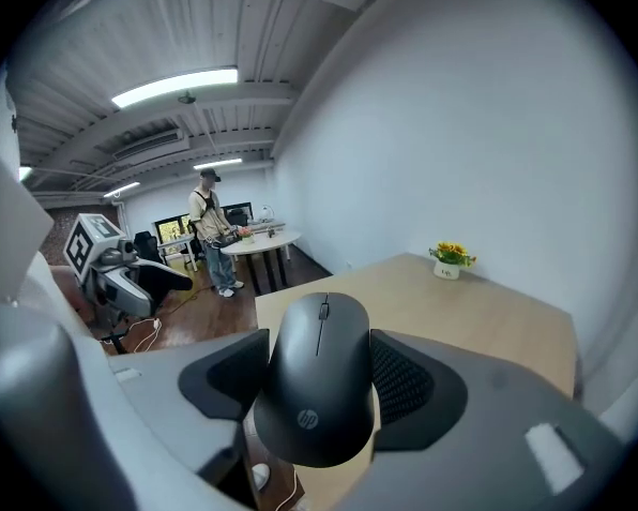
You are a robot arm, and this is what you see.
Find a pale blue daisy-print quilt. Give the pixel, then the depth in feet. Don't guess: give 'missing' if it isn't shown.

missing

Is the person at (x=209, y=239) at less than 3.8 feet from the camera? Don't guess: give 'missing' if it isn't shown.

No

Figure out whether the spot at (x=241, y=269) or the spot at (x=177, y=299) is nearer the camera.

spot at (x=177, y=299)

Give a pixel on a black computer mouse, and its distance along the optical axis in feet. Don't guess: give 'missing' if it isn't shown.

(x=323, y=380), 0.2 feet

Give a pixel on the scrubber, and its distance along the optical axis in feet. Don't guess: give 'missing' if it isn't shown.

missing

